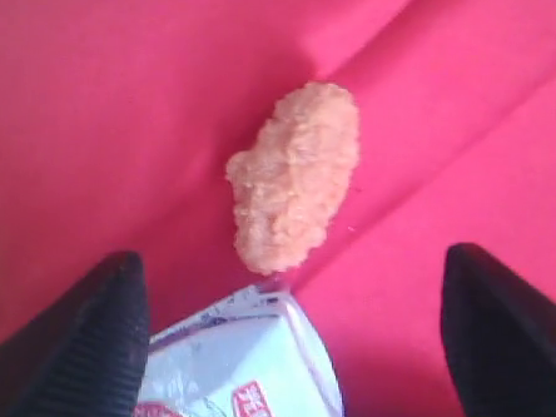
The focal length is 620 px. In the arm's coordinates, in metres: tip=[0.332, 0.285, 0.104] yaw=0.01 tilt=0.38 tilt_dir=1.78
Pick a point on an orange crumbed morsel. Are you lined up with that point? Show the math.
Orange crumbed morsel: pixel (296, 178)
Spot straight below the gripper: (306, 221)
Gap right in the picture ≈ -0.004 m
Gap up in the picture ≈ 0.015 m
Picture right, in the arm's axes = (cos(yaw), sin(yaw)) = (cos(0.01), sin(0.01)) = (1.000, 0.010)
Picture up, in the arm's axes = (-sin(yaw), cos(yaw)) = (-0.010, 1.000)
Move = gap right * picture right + gap up * picture up = -0.004 * (1.000, 0.010) + 0.015 * (-0.010, 1.000) = (-0.004, 0.015) m
Goal = tip + move = (0.332, 0.285) + (-0.004, 0.015) = (0.328, 0.300) m
Length of the move = sqrt((-0.004)^2 + 0.015^2) = 0.016 m
Lined up (within 0.02 m)? 0.016 < 0.02, so yes
